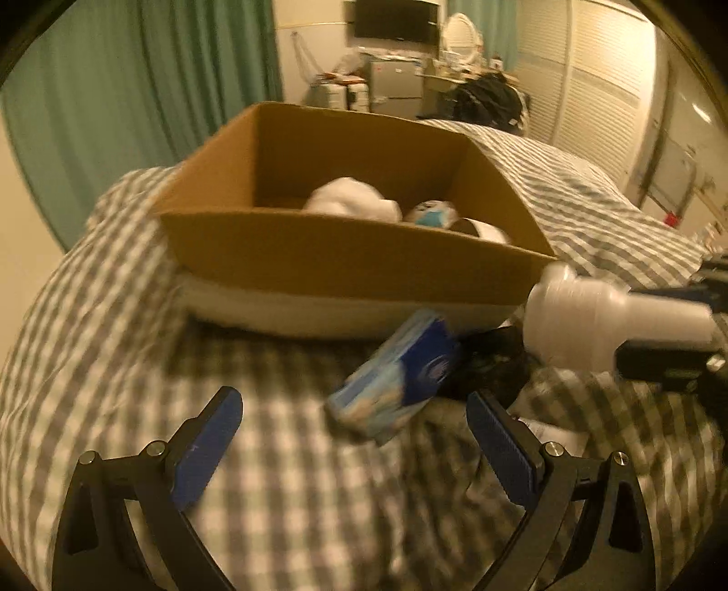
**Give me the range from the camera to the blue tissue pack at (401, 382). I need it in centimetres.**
Approximately 13.8 cm

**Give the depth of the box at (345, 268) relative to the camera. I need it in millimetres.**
Approximately 124 mm

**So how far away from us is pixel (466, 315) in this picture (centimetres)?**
Approximately 16.2 cm

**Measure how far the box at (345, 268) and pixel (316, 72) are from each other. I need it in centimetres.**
Approximately 223.8 cm

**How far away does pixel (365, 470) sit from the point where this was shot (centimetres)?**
Approximately 13.8 cm

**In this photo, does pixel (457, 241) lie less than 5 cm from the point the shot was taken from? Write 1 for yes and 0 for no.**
0

